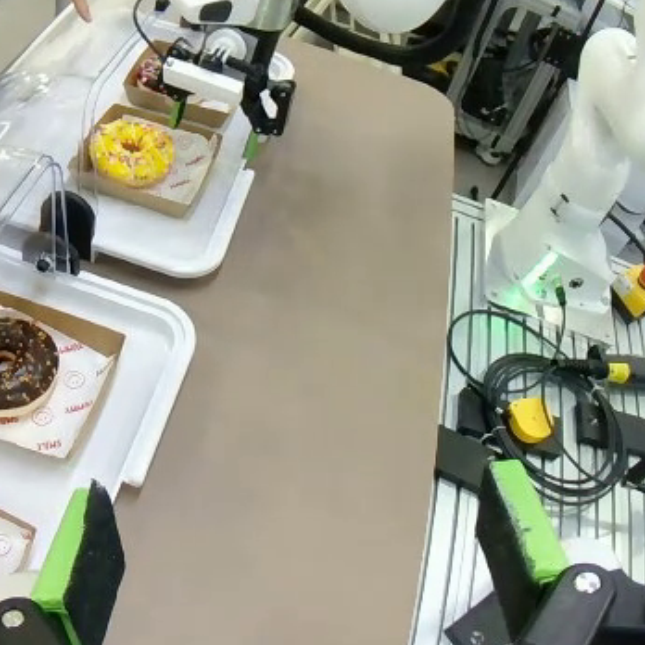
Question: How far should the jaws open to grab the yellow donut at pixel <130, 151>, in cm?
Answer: approx. 9.5 centimeters

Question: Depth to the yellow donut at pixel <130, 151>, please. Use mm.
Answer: approx. 732 millimeters

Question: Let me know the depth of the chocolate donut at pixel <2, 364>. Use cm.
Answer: approx. 53.7 centimeters

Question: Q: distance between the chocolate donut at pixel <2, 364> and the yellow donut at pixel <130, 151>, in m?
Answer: approx. 0.301 meters

